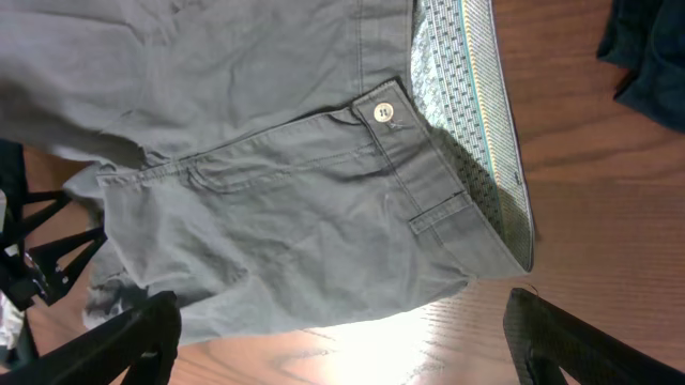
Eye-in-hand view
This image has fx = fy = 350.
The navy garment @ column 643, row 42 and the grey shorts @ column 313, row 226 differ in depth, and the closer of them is the navy garment.
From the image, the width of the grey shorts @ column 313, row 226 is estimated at 19.3 cm.
